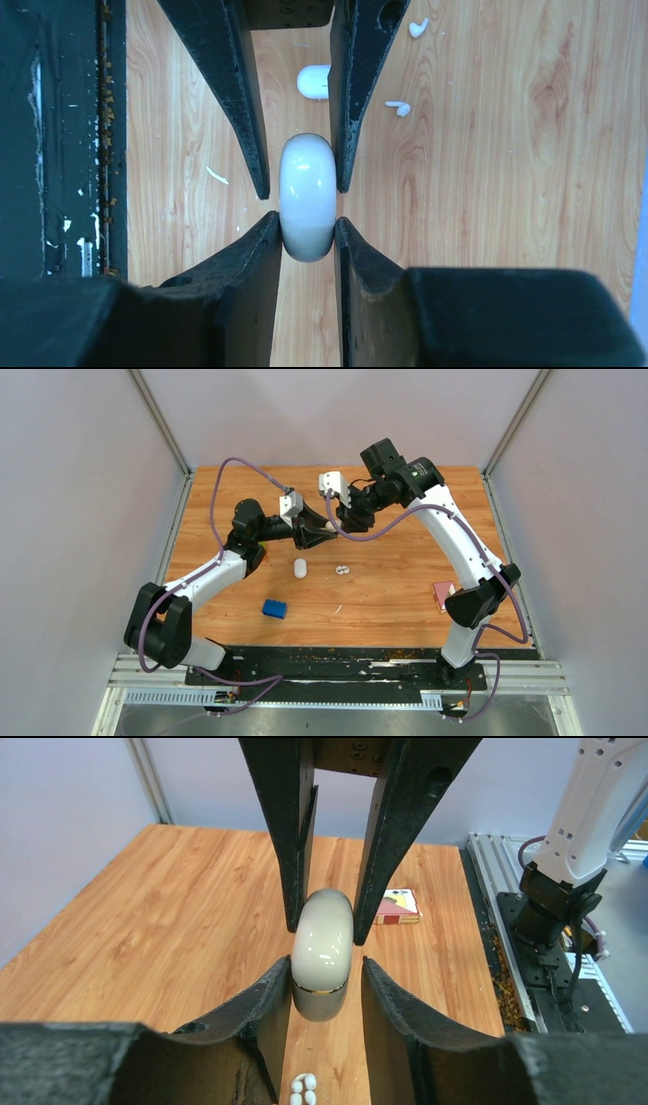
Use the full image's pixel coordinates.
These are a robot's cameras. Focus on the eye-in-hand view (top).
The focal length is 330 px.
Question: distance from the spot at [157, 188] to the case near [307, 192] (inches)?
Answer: 13.7 inches.

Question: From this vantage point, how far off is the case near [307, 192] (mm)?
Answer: 123 millimeters.

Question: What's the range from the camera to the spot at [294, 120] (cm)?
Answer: 41.8 centimeters.

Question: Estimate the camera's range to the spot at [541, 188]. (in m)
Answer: 0.453 meters.

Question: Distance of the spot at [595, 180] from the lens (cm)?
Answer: 45.8 centimeters.

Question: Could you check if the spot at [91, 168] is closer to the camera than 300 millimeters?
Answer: No.

